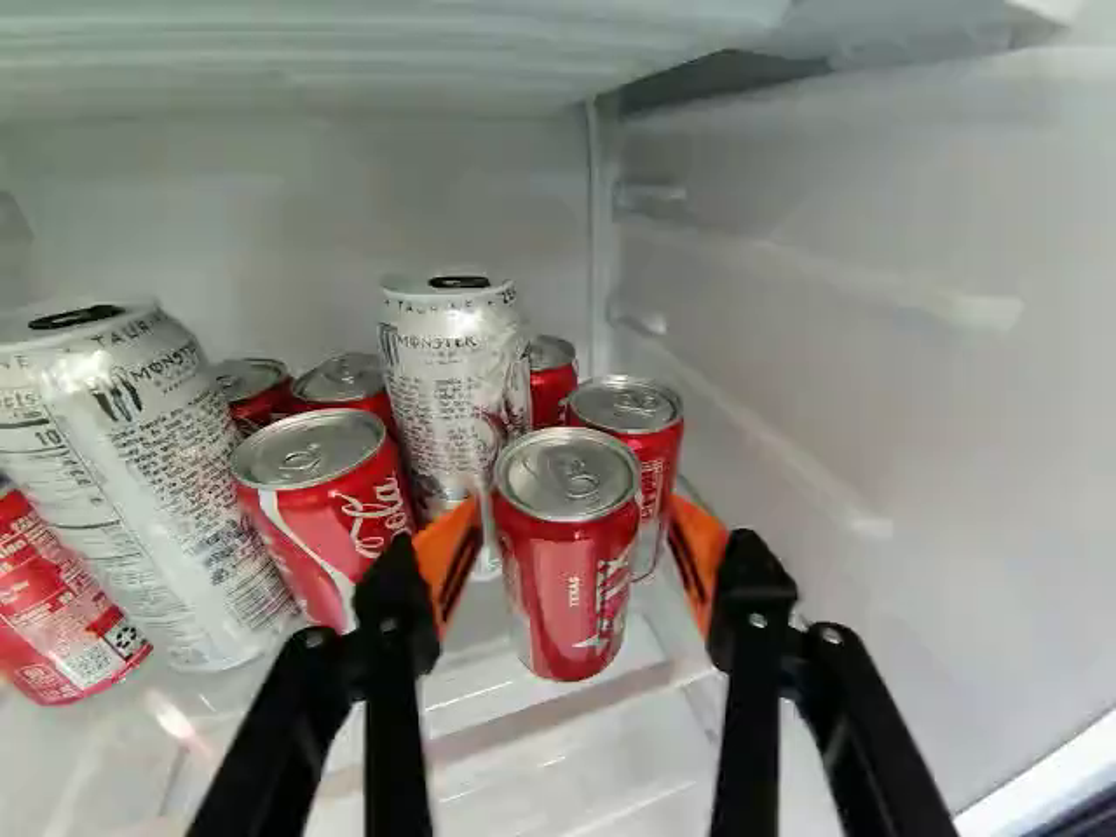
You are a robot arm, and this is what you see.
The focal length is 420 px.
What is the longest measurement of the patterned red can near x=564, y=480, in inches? Approximately 4.4 in.
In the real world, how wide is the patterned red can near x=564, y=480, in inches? Close to 1.8 in.
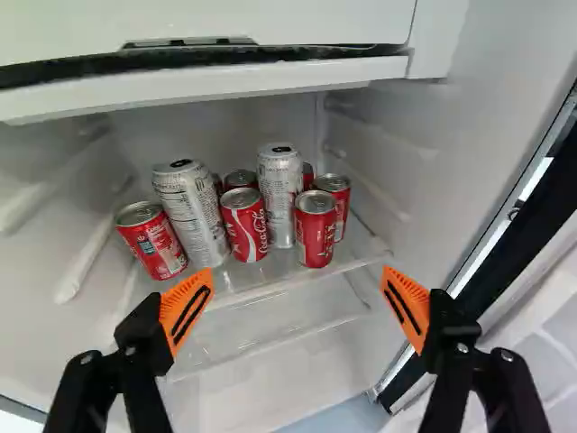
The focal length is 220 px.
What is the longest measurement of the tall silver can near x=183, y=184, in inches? Approximately 5.9 in.
